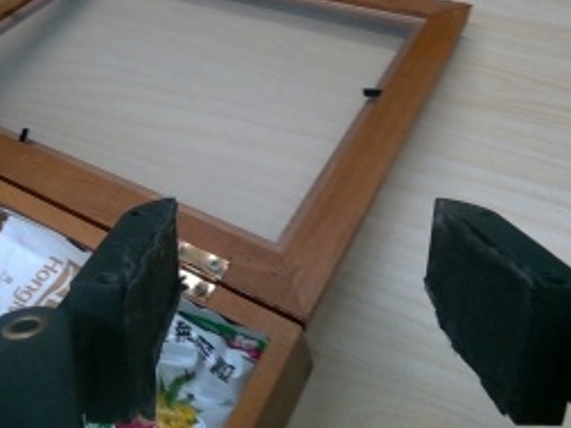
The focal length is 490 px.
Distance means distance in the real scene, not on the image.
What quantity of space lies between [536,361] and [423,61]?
17.5 cm

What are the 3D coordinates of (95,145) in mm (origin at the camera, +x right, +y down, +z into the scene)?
(-101, -37, 255)

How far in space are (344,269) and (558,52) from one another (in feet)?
0.52

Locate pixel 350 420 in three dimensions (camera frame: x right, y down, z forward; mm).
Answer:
(23, 73, 178)

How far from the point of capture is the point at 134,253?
0.08 m

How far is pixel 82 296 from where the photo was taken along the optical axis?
6.8 centimetres

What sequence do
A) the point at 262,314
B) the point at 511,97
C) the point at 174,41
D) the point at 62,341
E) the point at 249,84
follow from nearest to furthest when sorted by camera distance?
the point at 62,341 → the point at 262,314 → the point at 511,97 → the point at 249,84 → the point at 174,41

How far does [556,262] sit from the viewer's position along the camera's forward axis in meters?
0.08

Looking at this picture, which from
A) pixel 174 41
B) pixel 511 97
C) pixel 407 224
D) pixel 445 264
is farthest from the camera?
pixel 174 41

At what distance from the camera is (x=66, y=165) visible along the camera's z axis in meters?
0.19

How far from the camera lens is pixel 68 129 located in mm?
263

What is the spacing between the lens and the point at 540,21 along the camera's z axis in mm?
260

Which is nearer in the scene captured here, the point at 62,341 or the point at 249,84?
the point at 62,341

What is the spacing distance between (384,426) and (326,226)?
0.07 metres

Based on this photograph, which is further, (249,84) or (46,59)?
(46,59)

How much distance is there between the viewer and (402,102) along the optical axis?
0.20m

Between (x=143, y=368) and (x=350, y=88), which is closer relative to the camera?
(x=143, y=368)

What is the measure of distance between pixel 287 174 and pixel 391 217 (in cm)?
5.2

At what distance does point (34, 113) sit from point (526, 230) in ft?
0.85

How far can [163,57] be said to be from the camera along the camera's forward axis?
282mm

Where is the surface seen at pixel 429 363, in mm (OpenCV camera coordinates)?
(53, 55, 184)

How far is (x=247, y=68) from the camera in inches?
10.60

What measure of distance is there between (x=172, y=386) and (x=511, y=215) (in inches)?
5.96
